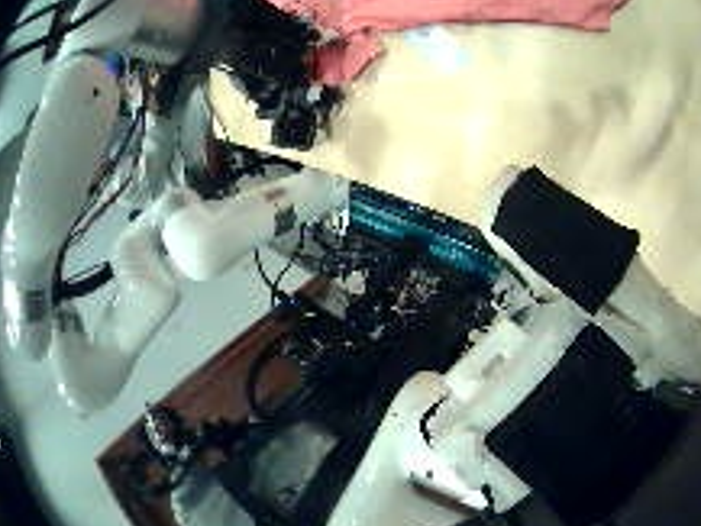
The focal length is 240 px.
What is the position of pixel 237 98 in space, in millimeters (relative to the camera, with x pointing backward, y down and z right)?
(-502, -392, -293)

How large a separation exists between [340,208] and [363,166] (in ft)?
0.466

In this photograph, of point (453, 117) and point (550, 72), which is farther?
point (453, 117)

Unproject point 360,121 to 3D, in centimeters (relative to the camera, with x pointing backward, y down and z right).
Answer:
(-33.5, -21.4, 0.9)

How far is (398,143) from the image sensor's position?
0.315 m

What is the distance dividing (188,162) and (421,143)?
4.628ft

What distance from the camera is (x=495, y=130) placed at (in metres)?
0.224

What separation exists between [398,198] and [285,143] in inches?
8.29

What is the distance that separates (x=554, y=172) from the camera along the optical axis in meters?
0.202

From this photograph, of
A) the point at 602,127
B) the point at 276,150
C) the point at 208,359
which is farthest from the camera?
the point at 208,359

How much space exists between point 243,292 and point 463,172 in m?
1.894

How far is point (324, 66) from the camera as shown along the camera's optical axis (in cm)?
30.5

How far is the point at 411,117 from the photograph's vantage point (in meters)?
0.283

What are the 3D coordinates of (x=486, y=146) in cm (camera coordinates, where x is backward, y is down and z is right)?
(-24.1, -13.9, 15.8)

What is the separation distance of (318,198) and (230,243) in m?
0.179

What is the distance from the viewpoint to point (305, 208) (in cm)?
43.4

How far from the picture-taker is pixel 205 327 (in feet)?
5.223

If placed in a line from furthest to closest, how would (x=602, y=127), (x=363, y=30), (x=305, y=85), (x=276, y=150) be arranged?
1. (x=276, y=150)
2. (x=305, y=85)
3. (x=363, y=30)
4. (x=602, y=127)

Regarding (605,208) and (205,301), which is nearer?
(605,208)

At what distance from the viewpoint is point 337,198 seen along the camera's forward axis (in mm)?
481

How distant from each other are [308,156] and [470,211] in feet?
1.029

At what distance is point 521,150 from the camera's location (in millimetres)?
215

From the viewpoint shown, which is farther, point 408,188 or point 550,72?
point 408,188
